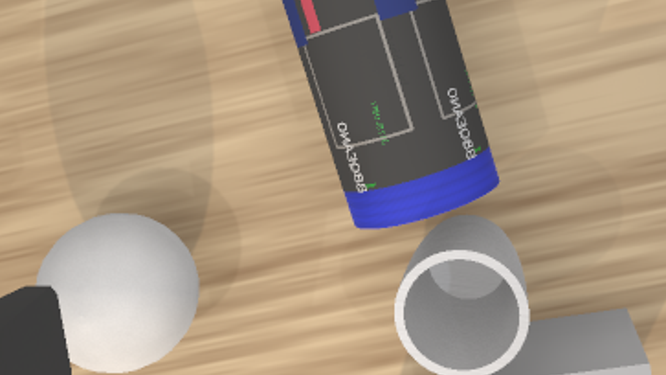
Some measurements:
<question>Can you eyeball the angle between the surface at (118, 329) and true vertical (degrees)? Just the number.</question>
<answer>66</answer>
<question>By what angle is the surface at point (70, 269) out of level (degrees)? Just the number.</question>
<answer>37</answer>
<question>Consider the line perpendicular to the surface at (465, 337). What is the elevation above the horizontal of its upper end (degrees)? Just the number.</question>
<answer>2</answer>
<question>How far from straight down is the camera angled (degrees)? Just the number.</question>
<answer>16</answer>
